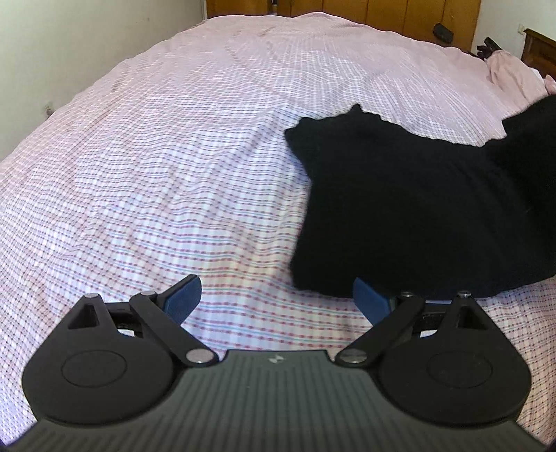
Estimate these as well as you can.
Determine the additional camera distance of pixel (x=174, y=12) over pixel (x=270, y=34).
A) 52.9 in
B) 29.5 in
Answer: A
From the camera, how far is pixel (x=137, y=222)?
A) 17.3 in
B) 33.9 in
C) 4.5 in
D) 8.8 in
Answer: D
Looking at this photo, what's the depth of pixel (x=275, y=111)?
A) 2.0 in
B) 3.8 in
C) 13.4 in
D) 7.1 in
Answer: C
